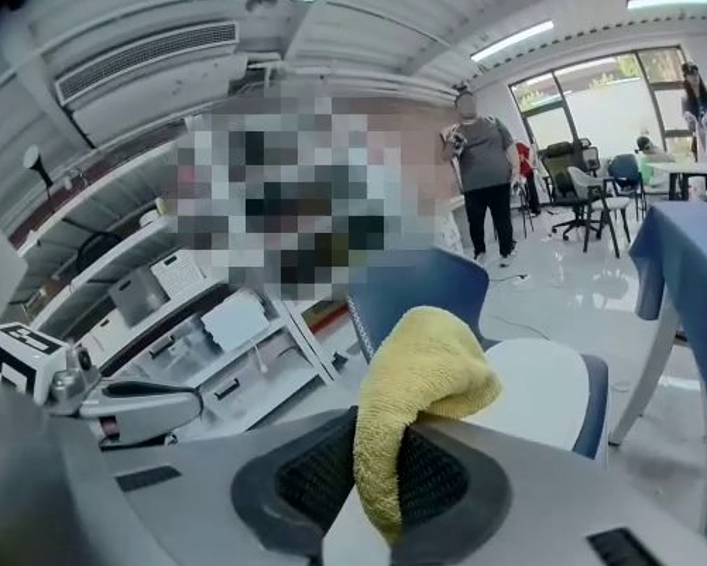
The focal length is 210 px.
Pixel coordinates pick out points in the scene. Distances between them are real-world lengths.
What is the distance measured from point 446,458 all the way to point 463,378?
0.042 m

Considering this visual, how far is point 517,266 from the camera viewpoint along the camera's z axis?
1.799m

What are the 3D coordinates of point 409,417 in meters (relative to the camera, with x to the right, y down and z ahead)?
(0.023, 0.056, 0.077)

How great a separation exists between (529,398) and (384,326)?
39.1 cm

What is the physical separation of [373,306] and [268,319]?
101.7cm

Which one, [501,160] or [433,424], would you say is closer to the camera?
[433,424]

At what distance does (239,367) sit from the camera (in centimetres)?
119.7

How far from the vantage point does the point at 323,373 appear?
56.97 inches

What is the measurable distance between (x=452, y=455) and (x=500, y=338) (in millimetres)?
1421

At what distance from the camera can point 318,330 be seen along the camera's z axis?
72.77 inches

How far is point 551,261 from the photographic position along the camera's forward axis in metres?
1.563

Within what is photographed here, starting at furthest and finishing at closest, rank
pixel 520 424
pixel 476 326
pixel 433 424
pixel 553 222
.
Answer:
pixel 553 222, pixel 476 326, pixel 520 424, pixel 433 424

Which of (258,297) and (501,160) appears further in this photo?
(501,160)

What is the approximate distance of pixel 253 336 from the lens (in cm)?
116.2

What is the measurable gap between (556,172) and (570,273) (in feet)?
5.404

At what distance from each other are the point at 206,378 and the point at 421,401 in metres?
1.384

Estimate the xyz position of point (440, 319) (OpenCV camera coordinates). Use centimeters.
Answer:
(4.5, 1.9, 10.2)

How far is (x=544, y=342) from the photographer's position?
0.456m

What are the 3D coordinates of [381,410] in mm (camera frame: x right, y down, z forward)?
(11, 54, 80)

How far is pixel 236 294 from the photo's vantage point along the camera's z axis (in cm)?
112.5

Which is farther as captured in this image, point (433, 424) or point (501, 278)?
point (501, 278)

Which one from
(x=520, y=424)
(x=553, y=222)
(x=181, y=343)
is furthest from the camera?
(x=553, y=222)

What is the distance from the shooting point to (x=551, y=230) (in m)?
2.153
